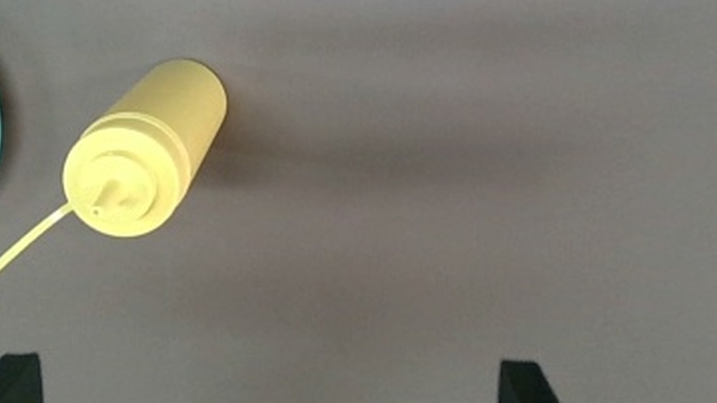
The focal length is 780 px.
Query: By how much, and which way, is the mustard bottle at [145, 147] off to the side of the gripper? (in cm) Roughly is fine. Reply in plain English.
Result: Looks like 8 cm to the left.
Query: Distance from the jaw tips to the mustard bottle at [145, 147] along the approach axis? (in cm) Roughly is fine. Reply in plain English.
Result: That'd be 23 cm.
